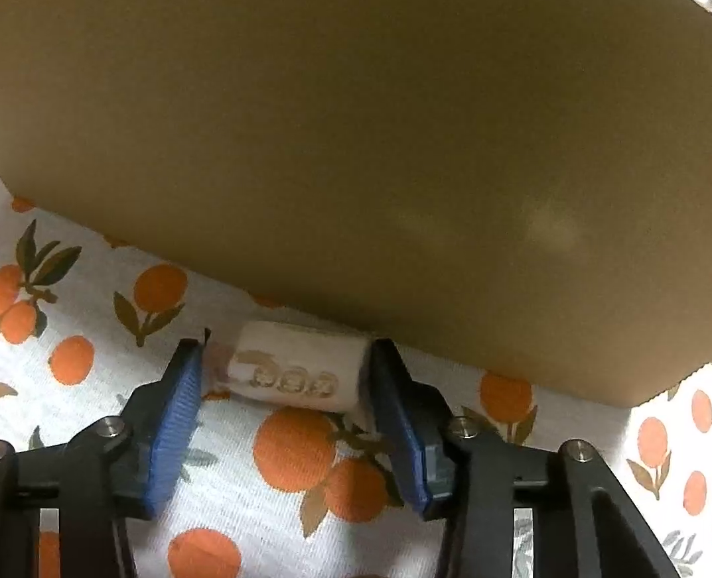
Along the camera's viewing axis, the cardboard box at [362, 104] is 6.3 centimetres out.
Between the white snack packet at [296, 376] and the point at [216, 271], the nearer to the camera turns out to be the white snack packet at [296, 376].
As the crow flies, the white snack packet at [296, 376] to the point at [267, 414] is 1.8 centimetres.
